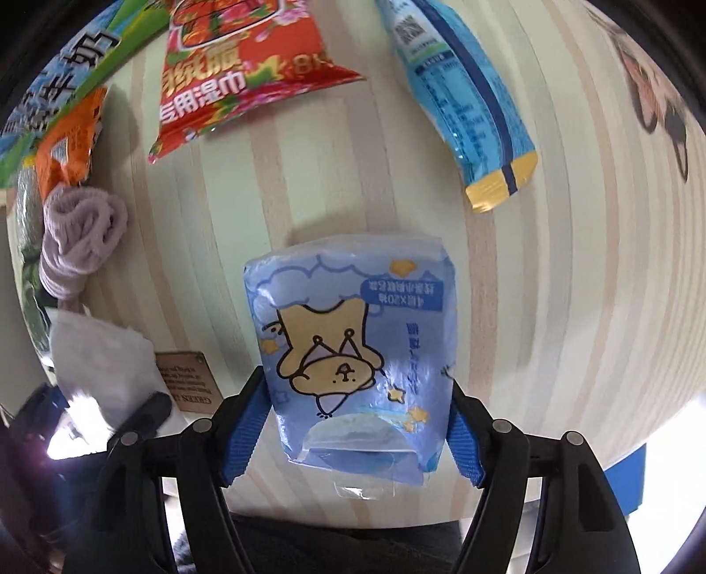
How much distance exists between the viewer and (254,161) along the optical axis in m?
0.11

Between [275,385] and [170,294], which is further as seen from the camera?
[170,294]

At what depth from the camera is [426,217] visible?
0.11 metres

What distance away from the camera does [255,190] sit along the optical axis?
0.12m

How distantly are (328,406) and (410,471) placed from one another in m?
0.04

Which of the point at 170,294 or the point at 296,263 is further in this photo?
the point at 170,294

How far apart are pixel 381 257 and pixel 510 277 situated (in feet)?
0.28

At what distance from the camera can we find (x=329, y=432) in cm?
9.6

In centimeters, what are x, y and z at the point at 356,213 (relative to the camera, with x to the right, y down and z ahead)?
(0.3, -3.8, 11.6)

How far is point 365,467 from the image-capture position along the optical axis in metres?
0.10

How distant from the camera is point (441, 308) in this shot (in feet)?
0.24

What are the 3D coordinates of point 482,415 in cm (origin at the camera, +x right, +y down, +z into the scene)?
(4.3, 3.8, 7.6)

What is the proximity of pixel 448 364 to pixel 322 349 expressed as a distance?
4.0 cm

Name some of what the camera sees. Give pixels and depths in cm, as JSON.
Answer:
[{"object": "blue tissue pack", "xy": [353, 353], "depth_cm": 8.4}]

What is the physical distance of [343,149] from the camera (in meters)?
0.10

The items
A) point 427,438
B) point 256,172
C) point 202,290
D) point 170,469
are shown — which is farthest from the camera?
point 202,290

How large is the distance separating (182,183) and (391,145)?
0.11 meters

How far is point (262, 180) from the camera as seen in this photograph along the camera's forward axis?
0.11 metres
